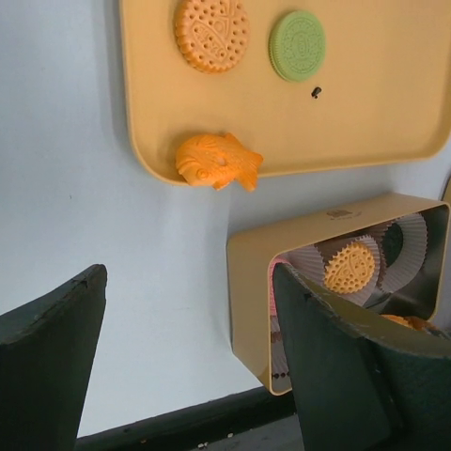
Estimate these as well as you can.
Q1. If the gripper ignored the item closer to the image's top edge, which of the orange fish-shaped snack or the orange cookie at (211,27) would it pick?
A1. The orange fish-shaped snack

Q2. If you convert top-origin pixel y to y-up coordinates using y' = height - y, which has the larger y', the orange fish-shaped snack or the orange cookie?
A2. The orange cookie

